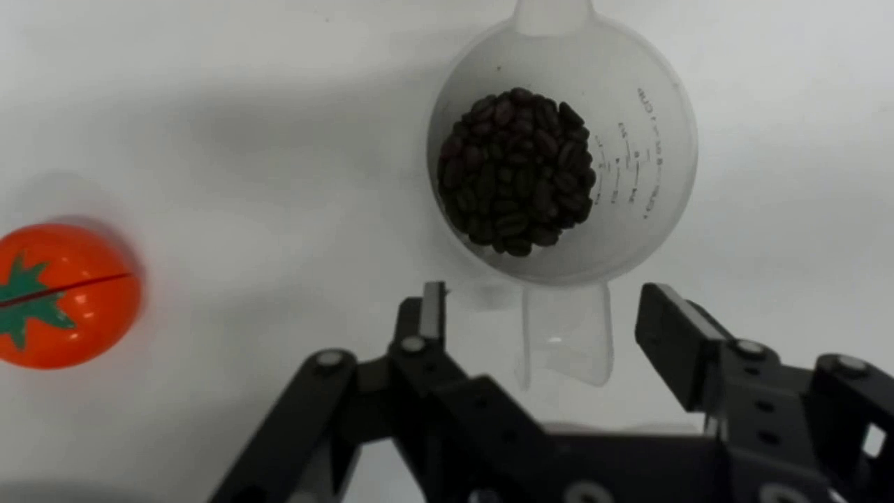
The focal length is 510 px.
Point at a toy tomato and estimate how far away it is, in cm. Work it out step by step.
Position in the image: (77, 300)
Edges: (71, 225), (71, 366)
Size in pixels = 366 − 225 = 141 px
Physical size ≈ 5.9 cm
Distance = focal length × physical size / size in pixels = 510 × 5.9 / 141 = 21.3 cm
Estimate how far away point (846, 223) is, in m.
0.25
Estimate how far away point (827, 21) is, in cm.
25.0
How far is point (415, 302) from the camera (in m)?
0.15
